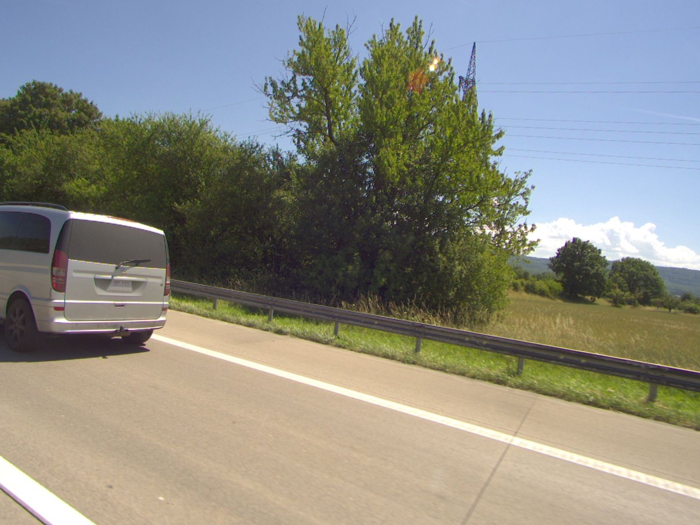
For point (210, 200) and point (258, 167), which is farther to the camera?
point (210, 200)

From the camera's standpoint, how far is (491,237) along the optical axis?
59.8 ft

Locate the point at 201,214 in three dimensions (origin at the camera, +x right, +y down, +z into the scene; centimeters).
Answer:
(-620, -193, 1773)

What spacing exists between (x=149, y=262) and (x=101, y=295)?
62 centimetres

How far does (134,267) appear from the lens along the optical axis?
15.7 feet

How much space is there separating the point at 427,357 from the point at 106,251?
6434 millimetres

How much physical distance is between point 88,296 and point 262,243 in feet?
51.4

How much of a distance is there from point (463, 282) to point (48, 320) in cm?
1223

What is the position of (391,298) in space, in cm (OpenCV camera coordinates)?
(142, 119, 1508)

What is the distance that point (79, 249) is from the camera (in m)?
4.87

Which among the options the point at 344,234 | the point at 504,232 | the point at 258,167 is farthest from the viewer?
the point at 258,167

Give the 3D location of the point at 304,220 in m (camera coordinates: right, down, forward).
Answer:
(-1.69, -1.50, 16.04)

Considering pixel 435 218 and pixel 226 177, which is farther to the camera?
pixel 226 177

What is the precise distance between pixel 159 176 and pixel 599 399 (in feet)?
72.3

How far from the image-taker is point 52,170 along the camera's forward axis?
24.6 m

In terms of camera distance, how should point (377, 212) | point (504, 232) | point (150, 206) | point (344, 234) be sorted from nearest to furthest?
point (377, 212)
point (344, 234)
point (504, 232)
point (150, 206)

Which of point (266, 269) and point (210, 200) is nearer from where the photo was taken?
point (266, 269)

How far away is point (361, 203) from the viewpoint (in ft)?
51.8

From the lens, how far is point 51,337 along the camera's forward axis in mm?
5026

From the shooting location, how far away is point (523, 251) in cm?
1778

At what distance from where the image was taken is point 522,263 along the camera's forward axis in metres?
14.8

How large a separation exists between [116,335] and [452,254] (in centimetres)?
1172

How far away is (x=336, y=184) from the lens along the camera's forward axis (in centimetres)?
1598
